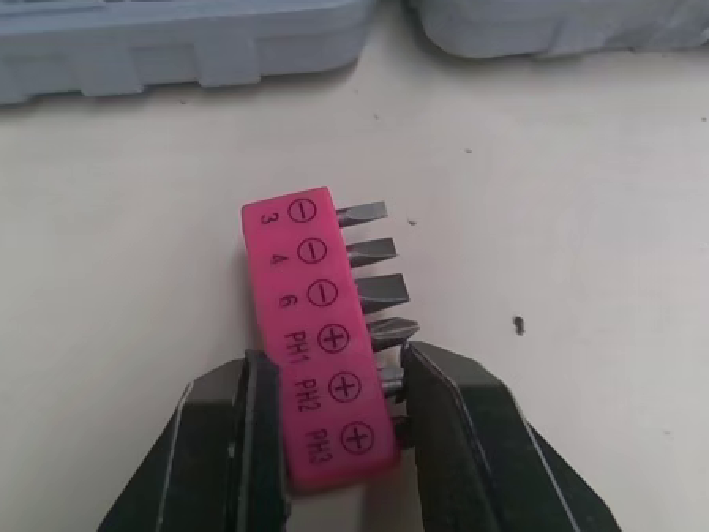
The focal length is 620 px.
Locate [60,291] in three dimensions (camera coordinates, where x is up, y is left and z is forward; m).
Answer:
(-0.005, 0.054, 0.109)

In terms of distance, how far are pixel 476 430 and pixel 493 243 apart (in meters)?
0.054

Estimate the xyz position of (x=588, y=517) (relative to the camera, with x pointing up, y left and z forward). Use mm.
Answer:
(-25, -23, 62)

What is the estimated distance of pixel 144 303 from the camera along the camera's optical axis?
0.108 meters

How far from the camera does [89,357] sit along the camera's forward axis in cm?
10.2

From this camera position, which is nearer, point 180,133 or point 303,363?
point 303,363

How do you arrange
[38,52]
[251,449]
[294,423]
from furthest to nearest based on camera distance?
[38,52]
[294,423]
[251,449]

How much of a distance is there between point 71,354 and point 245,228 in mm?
38

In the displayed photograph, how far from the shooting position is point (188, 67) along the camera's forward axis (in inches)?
5.05

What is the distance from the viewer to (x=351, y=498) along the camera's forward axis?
9.2 centimetres

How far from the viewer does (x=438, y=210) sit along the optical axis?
0.121 metres

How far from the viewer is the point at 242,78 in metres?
0.132

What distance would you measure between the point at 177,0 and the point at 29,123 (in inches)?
1.71

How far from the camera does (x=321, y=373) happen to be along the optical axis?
0.091 metres

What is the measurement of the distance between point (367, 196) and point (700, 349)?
0.210 feet

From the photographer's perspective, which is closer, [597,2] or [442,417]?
[442,417]

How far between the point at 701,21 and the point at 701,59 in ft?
0.035

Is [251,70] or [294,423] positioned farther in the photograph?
[251,70]

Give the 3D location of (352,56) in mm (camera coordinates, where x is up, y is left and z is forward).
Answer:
(44, 1, 135)

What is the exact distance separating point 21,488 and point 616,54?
0.484 ft

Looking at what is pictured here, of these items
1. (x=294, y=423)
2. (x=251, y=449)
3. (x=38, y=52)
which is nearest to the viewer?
(x=251, y=449)

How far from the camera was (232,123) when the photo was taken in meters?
0.133

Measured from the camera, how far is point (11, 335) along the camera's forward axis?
0.104 m
